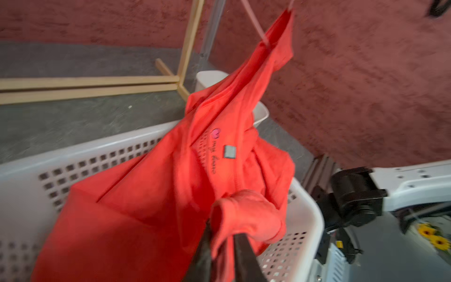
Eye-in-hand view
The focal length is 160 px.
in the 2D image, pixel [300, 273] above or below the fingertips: Below.
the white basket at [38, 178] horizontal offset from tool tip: 7.4 inches left.
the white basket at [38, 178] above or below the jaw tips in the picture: Above.
